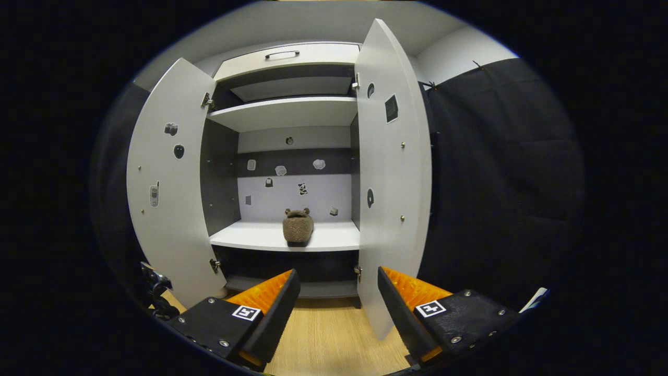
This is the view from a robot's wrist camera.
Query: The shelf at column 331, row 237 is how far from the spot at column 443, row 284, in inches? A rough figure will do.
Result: Approximately 37in.
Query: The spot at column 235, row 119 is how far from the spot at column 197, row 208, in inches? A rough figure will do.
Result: Approximately 15in.
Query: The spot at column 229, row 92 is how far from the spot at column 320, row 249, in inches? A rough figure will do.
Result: Approximately 29in.
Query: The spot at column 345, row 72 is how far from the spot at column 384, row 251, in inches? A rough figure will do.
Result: Approximately 25in.
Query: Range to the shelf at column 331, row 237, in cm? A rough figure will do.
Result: About 51cm from the camera.
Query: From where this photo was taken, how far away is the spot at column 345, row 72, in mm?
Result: Looks like 456mm.
